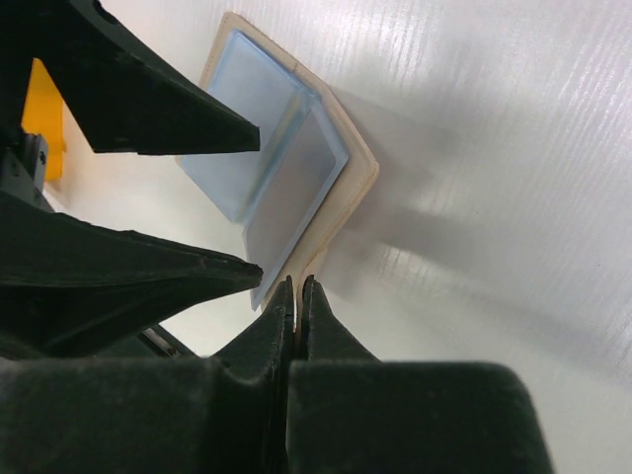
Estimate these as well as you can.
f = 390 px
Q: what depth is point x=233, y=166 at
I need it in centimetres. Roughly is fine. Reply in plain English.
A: Looking through the camera, point x=233, y=166 is about 23 cm away.
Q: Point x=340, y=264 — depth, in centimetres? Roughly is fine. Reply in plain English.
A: In this image, the depth of point x=340, y=264 is roughly 21 cm.
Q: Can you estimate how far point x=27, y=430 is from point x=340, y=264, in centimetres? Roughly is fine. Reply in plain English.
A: Straight-line distance, point x=340, y=264 to point x=27, y=430: 18 cm.
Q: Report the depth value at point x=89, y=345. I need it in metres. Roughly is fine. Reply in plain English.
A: Point x=89, y=345 sits 0.14 m from the camera.
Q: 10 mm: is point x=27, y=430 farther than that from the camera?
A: yes
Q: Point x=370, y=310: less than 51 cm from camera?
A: yes
